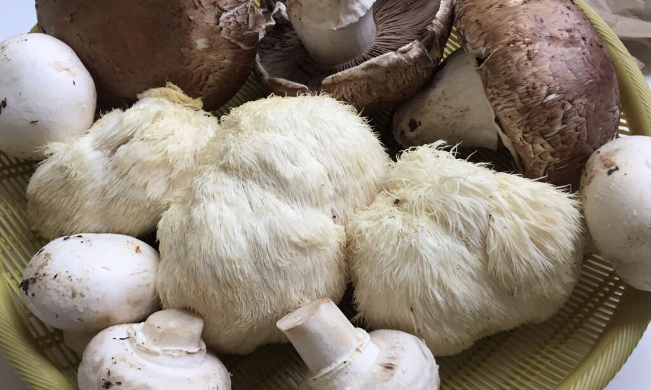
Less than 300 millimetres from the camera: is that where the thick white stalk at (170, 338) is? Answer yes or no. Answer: Yes.
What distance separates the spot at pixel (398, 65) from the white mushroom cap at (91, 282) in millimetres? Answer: 141 millimetres.
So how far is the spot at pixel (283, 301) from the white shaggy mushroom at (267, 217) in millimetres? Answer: 30 millimetres.
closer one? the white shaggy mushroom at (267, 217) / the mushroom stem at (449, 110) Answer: The white shaggy mushroom.
